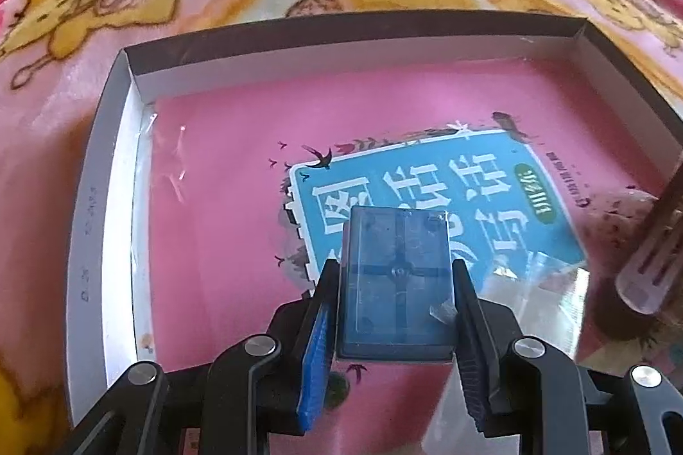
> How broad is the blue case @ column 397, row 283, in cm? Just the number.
3.0
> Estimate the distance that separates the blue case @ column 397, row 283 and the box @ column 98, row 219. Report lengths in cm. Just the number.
11.3
